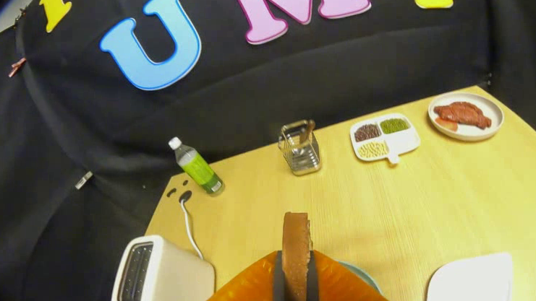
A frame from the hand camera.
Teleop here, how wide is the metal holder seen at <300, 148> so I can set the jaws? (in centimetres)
8.6 centimetres.
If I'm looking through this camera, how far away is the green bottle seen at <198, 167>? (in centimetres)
57.4 centimetres.
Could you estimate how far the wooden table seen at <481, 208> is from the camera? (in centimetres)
31.1 centimetres.
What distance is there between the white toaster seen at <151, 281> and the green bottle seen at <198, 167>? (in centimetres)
37.6 centimetres.
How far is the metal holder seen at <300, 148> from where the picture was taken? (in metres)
0.526 metres.
